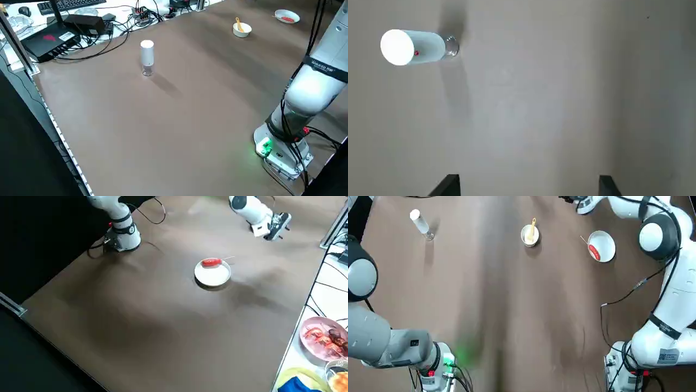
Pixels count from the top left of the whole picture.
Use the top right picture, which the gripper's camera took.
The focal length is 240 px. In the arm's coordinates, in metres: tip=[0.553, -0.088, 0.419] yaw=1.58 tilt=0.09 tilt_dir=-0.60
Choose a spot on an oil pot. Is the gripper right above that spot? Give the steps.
Oil pot: at (412, 46)
Spot straight below the gripper: (552, 87)
Error right in the image ≈ -0.226 m
Error up in the image ≈ 0.093 m
Image right, in the arm's axes = (cos(yaw), sin(yaw)) = (cos(1.58), sin(1.58)) = (-0.009, 1.000)
Image up, in the arm's axes = (-sin(yaw), cos(yaw)) = (-1.000, -0.009)
Move = error right * image right + error up * image up = -0.226 * (-0.009, 1.000) + 0.093 * (-1.000, -0.009) = (-0.091, -0.227) m
Goal = tip + move = (0.553, -0.088) + (-0.091, -0.227) = (0.462, -0.315) m
Distance to move = sqrt((-0.091)^2 + (-0.227)^2) = 0.245 m
Lined up (within 0.02 m)? 0.245 >= 0.02, so no
